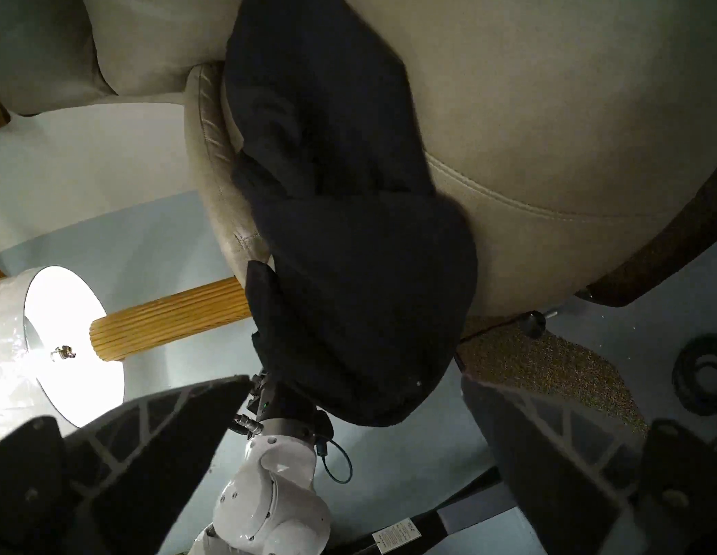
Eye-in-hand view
Prompt: Could you estimate how far the point at x=134, y=381 is from the camera? Answer in a sentence.
Response: The point at x=134, y=381 sits 106.8 centimeters from the camera.

Prompt: Could you estimate how far the point at x=448, y=208 is from the camera? Answer in a sentence.
Response: The point at x=448, y=208 sits 22.5 centimeters from the camera.

Prompt: Could you estimate how far the point at x=417, y=522 is from the camera? Answer in a sentence.
Response: The point at x=417, y=522 sits 74.1 centimeters from the camera.

Prompt: Could you estimate how far the point at x=167, y=238 is from the camera? Answer in a sentence.
Response: The point at x=167, y=238 sits 138.9 centimeters from the camera.

Prompt: Could you estimate how far the point at x=664, y=281 is from the camera? Answer in a sentence.
Response: The point at x=664, y=281 sits 41.4 centimeters from the camera.

Prompt: Could you estimate how far the point at x=574, y=149 is from the camera? Answer in a sentence.
Response: The point at x=574, y=149 sits 16.7 centimeters from the camera.

Prompt: Tell me the distance between the point at x=48, y=261 and the point at x=167, y=238. Answer in a sentence.
Response: Going straight from the point at x=48, y=261 to the point at x=167, y=238 covers 57.8 centimeters.

